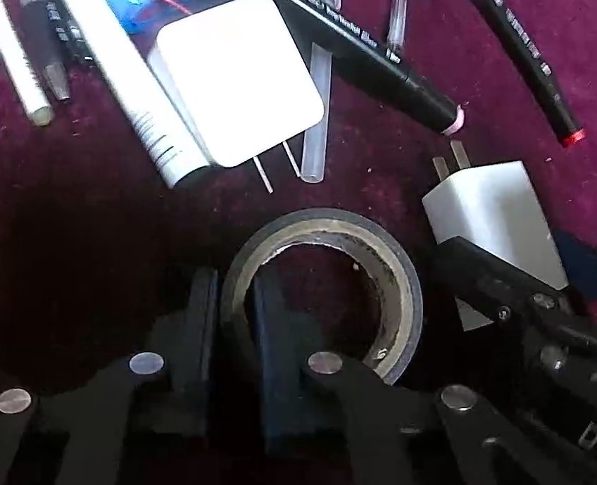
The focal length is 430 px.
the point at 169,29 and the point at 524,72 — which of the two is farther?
the point at 524,72

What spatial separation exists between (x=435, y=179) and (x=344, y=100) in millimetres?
54

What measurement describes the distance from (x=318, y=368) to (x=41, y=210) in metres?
0.10

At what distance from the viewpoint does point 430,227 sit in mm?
178

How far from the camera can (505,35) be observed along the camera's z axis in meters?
0.21

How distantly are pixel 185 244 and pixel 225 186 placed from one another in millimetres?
26

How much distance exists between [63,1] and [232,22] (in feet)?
0.23

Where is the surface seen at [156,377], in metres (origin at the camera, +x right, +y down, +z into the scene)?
(-0.026, 0.027, 0.079)

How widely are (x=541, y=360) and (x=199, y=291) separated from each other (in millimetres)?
90

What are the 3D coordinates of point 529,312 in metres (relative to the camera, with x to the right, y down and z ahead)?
(0.066, 0.022, 0.111)

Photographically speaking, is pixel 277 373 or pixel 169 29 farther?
pixel 169 29

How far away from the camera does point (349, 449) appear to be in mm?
65

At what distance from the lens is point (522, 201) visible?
0.502 ft

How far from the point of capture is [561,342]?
0.10 metres

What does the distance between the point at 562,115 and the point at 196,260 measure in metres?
0.21

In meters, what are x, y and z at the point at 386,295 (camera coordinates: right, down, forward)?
(0.027, 0.017, 0.134)

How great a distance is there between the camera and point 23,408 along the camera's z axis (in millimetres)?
64

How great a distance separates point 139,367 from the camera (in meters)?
0.08

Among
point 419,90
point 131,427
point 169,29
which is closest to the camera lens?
point 131,427

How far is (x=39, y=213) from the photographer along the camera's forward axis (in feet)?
0.40

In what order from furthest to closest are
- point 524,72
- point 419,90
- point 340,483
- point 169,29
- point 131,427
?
point 524,72, point 419,90, point 340,483, point 169,29, point 131,427

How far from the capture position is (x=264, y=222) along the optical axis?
15.2 cm

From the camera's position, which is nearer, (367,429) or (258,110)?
(367,429)
